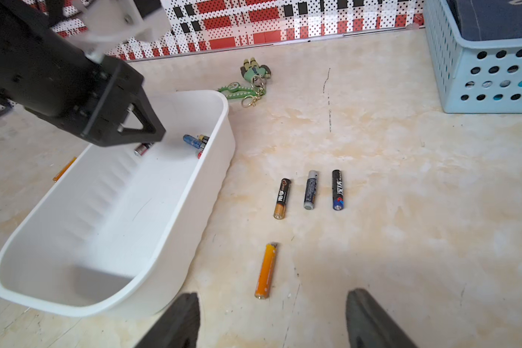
What's the spacing between the jaw tips and the white storage tray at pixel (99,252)? -> About 26.5 cm from the white storage tray.
Looking at this frame, should the TCP go left to align with the light-blue basket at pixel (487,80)? Yes or no? -> no
How far is the orange battery at pixel (271,249) beyond where the jaws currently end, along the gripper axis? -> About 11.3 cm, forward only.
how far ahead along the gripper direction is the light-blue basket -> 20.3 cm forward.
in gripper frame, up/down to the light-blue basket? -> You need 4.9 cm up.
